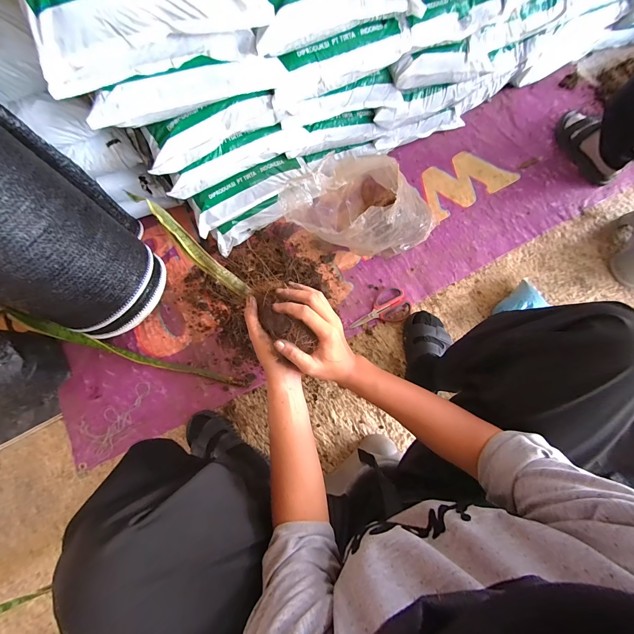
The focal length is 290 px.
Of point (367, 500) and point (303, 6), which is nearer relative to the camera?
point (367, 500)

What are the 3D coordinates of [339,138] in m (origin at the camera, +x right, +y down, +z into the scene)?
(0.059, -0.476, 0.777)

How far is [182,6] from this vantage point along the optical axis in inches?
16.86

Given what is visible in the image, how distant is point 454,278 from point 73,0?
0.876 m

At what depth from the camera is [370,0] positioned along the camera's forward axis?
0.548m

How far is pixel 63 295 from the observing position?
565 millimetres

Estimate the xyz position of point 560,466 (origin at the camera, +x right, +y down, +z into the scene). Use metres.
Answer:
(0.237, 0.146, 0.284)

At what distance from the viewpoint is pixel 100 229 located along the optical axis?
592mm

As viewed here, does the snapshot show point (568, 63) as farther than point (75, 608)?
Yes

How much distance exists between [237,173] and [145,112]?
21.7cm

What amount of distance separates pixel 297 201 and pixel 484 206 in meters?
0.552

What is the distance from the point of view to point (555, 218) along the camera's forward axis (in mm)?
819

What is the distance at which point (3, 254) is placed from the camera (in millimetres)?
472

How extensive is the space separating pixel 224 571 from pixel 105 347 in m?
0.629

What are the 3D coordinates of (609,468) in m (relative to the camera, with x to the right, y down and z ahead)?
(0.619, 0.321, 0.617)

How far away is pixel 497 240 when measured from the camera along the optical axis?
32.24 inches

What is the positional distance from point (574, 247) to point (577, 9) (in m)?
0.675

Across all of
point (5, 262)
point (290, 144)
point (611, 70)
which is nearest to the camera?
point (5, 262)

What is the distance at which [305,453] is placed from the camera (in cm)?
37.5

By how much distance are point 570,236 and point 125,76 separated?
1083 millimetres

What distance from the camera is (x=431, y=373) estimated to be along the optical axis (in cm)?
61.3

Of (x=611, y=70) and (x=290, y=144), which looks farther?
(x=611, y=70)

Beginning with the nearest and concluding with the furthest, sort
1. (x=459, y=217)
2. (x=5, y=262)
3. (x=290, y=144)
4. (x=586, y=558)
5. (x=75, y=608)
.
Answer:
(x=586, y=558)
(x=75, y=608)
(x=5, y=262)
(x=290, y=144)
(x=459, y=217)
